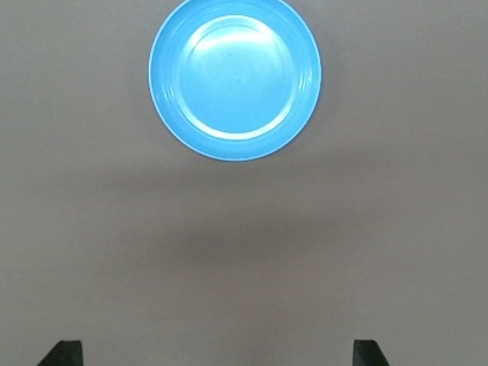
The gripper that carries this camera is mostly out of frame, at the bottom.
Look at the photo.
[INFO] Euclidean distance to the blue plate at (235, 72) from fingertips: 0.420 meters.
